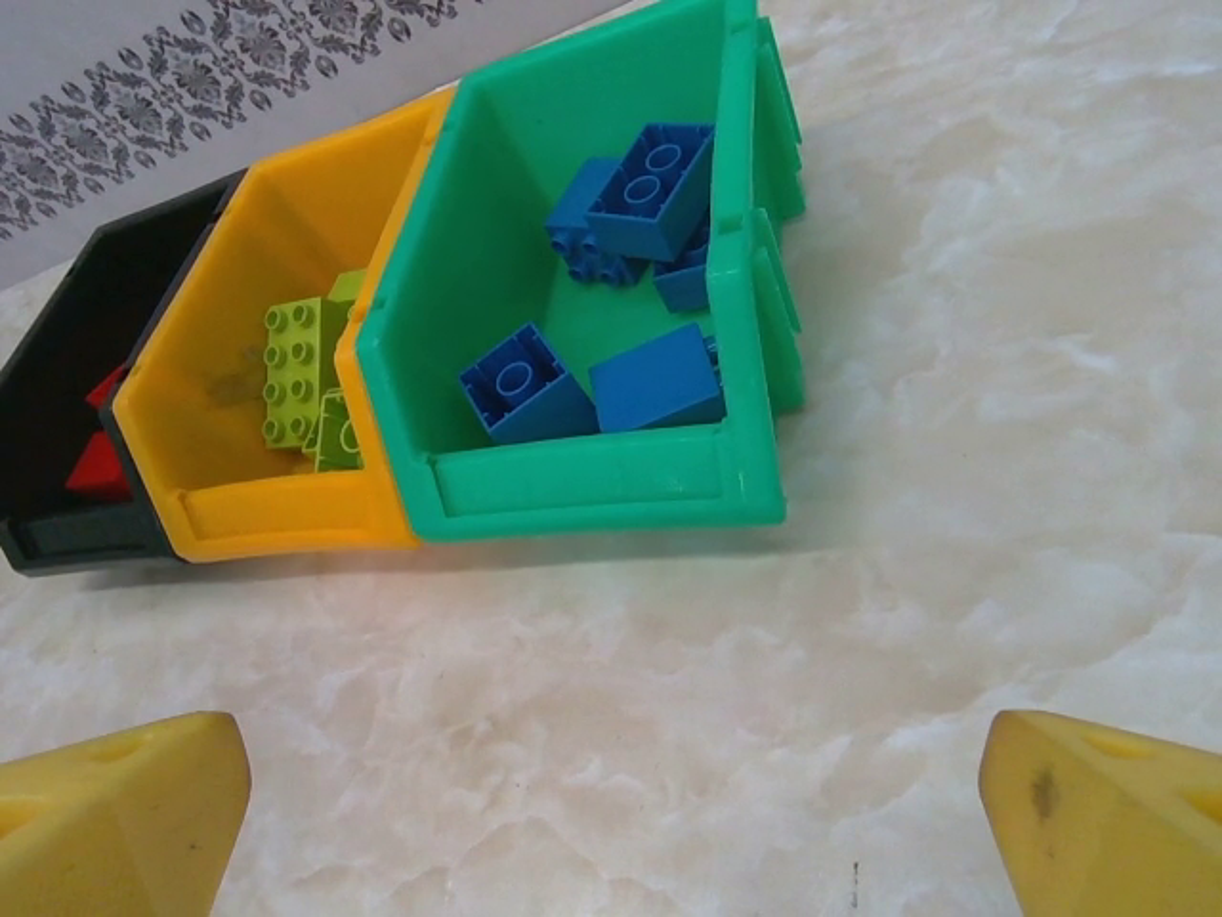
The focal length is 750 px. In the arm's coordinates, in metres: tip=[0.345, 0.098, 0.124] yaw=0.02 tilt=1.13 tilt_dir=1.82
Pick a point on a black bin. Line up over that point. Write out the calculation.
Black bin: pixel (58, 539)
Where the gripper would land: (823, 867)
Error right in the picture ≈ -0.308 m
Error up in the picture ≈ 0.145 m
Picture right, in the arm's axes = (cos(yaw), sin(yaw)) = (cos(0.02), sin(0.02)) = (1.000, 0.020)
Picture up, in the arm's axes = (-sin(yaw), cos(yaw)) = (-0.020, 1.000)
Move = error right * picture right + error up * picture up = -0.308 * (1.000, 0.020) + 0.145 * (-0.020, 1.000) = (-0.311, 0.139) m
New position = tip + move = (0.345, 0.098) + (-0.311, 0.139) = (0.034, 0.237) m
Length of the move = sqrt((-0.311)^2 + 0.139^2) = 0.341 m
Already lined up (within 0.02 m)? 0.341 >= 0.02, so no
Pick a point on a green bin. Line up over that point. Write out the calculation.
Green bin: pixel (573, 488)
Where the gripper would land: (823, 867)
Error right in the picture ≈ -0.047 m
Error up in the picture ≈ 0.098 m
Picture right, in the arm's axes = (cos(yaw), sin(yaw)) = (cos(0.02), sin(0.02)) = (1.000, 0.020)
Picture up, in the arm's axes = (-sin(yaw), cos(yaw)) = (-0.020, 1.000)
Move = error right * picture right + error up * picture up = -0.047 * (1.000, 0.020) + 0.098 * (-0.020, 1.000) = (-0.049, 0.097) m
New position = tip + move = (0.345, 0.098) + (-0.049, 0.097) = (0.296, 0.195) m
Length of the move = sqrt((-0.049)^2 + 0.097^2) = 0.109 m
Already lined up (within 0.02 m)? 0.109 >= 0.02, so no
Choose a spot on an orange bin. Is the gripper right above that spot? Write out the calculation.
Orange bin: pixel (287, 520)
Where the gripper would land: (823, 867)
Error right in the picture ≈ -0.164 m
Error up in the picture ≈ 0.118 m
Picture right, in the arm's axes = (cos(yaw), sin(yaw)) = (cos(0.02), sin(0.02)) = (1.000, 0.020)
Picture up, in the arm's axes = (-sin(yaw), cos(yaw)) = (-0.020, 1.000)
Move = error right * picture right + error up * picture up = -0.164 * (1.000, 0.020) + 0.118 * (-0.020, 1.000) = (-0.166, 0.115) m
New position = tip + move = (0.345, 0.098) + (-0.166, 0.115) = (0.179, 0.213) m
Length of the move = sqrt((-0.166)^2 + 0.115^2) = 0.202 m
Lined up (within 0.02 m)? 0.202 >= 0.02, so no
